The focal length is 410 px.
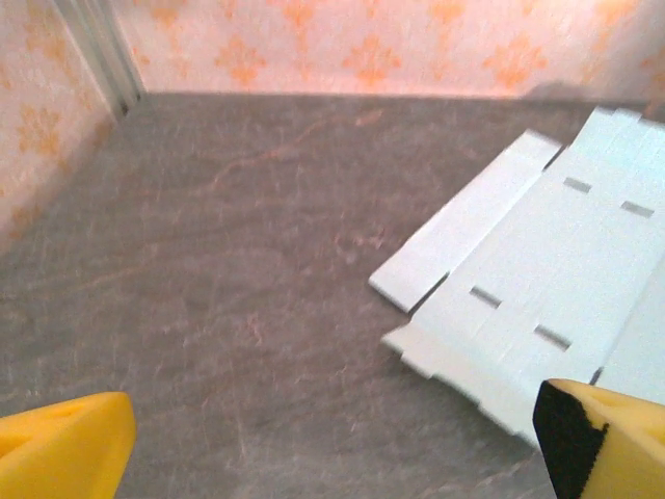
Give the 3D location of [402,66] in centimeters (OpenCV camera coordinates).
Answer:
(7.8, -19.1, 42.1)

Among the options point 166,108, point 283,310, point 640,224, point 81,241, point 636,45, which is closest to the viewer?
point 283,310

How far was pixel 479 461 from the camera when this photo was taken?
206 mm

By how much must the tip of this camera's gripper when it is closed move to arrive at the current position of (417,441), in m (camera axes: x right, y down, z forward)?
(0.046, 0.066, 0.121)

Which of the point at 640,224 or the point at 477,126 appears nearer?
the point at 640,224

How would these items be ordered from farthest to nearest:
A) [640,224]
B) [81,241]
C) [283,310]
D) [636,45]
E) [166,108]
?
[166,108], [636,45], [81,241], [640,224], [283,310]

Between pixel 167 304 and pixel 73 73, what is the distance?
0.988ft

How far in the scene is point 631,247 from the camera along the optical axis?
0.287 meters

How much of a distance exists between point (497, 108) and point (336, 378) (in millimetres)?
327

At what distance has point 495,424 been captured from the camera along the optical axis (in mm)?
218

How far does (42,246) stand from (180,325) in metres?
0.156

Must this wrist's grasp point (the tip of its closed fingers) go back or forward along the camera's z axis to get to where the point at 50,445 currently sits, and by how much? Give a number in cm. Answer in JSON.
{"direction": "back", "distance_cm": 2.5}

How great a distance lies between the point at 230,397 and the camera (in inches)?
9.35

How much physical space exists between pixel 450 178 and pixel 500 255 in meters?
0.089

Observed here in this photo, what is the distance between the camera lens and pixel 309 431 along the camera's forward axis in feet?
0.728

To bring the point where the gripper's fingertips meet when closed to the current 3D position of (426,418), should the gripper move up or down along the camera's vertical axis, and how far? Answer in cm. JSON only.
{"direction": "down", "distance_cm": 5.7}

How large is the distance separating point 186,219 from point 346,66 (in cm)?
23.7

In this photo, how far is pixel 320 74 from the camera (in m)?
0.442

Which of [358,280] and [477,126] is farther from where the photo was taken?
[477,126]

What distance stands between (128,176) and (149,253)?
0.110 m

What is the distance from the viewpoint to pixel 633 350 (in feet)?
0.781

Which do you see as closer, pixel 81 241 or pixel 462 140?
pixel 81 241

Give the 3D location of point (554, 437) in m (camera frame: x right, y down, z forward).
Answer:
(0.048, 0.040, 0.086)

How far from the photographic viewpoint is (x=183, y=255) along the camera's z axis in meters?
0.314

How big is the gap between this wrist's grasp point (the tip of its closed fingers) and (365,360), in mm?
158

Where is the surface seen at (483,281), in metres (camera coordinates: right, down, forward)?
(0.106, 0.021, 0.278)

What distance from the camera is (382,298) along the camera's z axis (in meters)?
0.275
